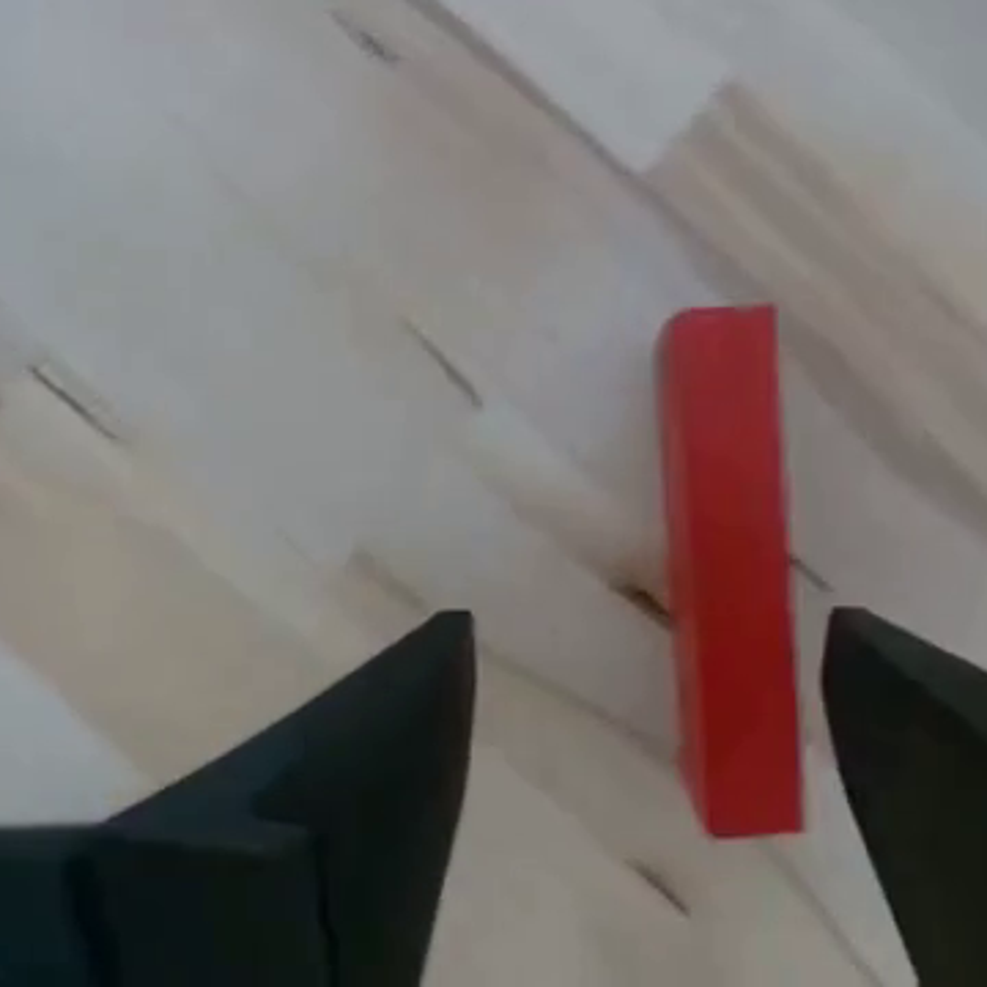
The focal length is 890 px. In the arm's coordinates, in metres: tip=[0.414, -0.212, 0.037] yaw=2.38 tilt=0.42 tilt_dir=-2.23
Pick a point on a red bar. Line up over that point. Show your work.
Red bar: pixel (730, 560)
Spot straight below the gripper: (639, 624)
Error right in the picture ≈ 0.011 m
Error up in the picture ≈ 0.012 m
Picture right, in the arm's axes = (cos(yaw), sin(yaw)) = (cos(2.38), sin(2.38)) = (-0.724, 0.690)
Picture up, in the arm's axes = (-sin(yaw), cos(yaw)) = (-0.690, -0.724)
Move = error right × picture right + error up × picture up = 0.011 × (-0.724, 0.690) + 0.012 × (-0.690, -0.724) = (-0.016, -0.001) m
Goal = tip + move = (0.414, -0.212) + (-0.016, -0.001) = (0.398, -0.213) m
Length of the move = √((-0.016)² + (-0.001)²) = 0.016 m
Lined up already (within 0.02 m)? 0.016 < 0.02, so yes
